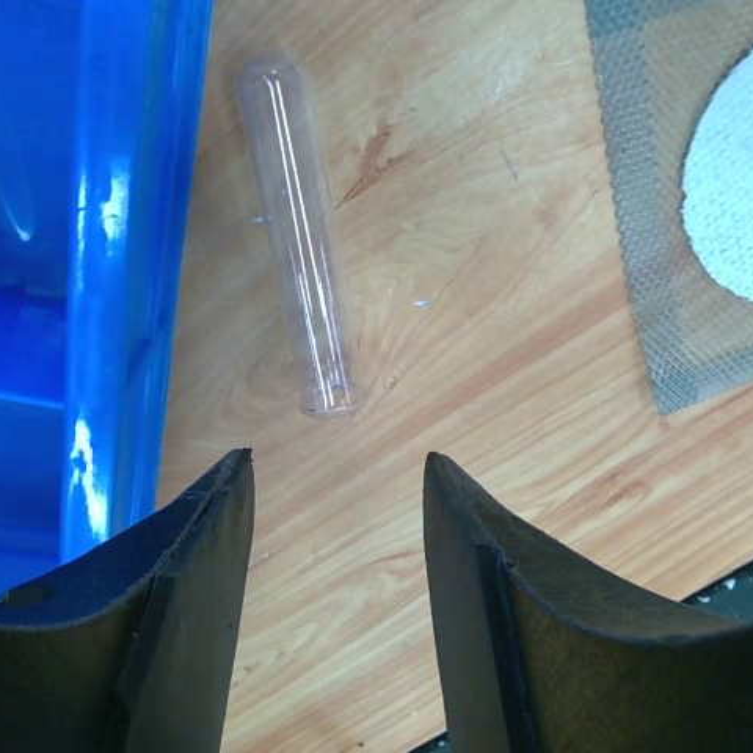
> I'd like the real length of the test tube @ [273, 94], please. Use centimeters. Tell me briefly.
About 10.7 centimeters, I think.
> How wide should I open the fingers to get around the test tube @ [273, 94] (centimeters)? Tell me briefly.
Close to 1.8 centimeters.
> Tell me the distance from the viewpoint to the test tube @ [273, 94]. Use centimeters. Tell me briefly.
Looks like 18.2 centimeters.
